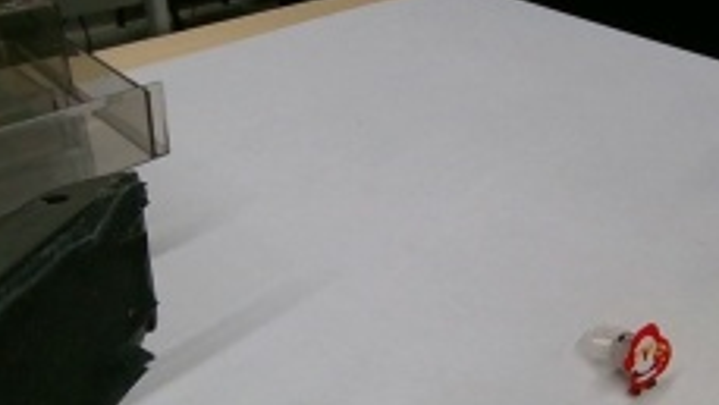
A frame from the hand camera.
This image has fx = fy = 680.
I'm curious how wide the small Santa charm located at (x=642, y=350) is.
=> 0.9 inches
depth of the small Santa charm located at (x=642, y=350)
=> 10.2 inches
